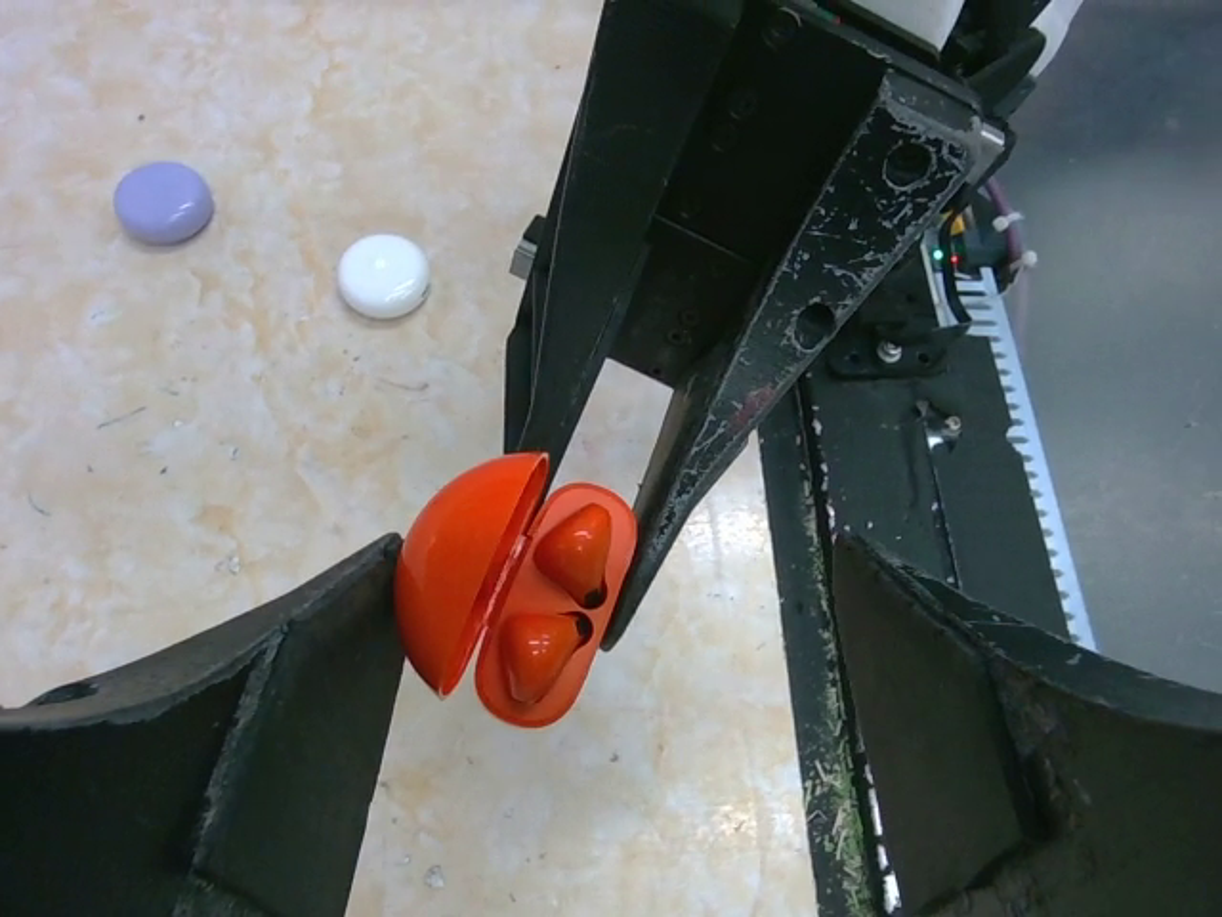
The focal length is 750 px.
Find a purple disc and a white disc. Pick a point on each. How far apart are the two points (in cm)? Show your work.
Purple disc: pixel (163, 201), depth ≈ 40.6 cm
White disc: pixel (384, 277), depth ≈ 39.9 cm
Offset in the image plane ≈ 13.3 cm
Depth offset = 40.6 - 39.9 = 0.7 cm
Straight-line distance = √(offset in the image plane² + depth offset²) = √(13.3² + 0.7²) = 13.3 cm
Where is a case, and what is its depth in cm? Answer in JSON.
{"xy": [480, 595], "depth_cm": 12.6}
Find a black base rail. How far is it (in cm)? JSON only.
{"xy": [898, 480], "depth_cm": 39.7}
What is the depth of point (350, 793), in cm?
11.4
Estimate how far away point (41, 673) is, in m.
0.330
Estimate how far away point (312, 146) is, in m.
0.453
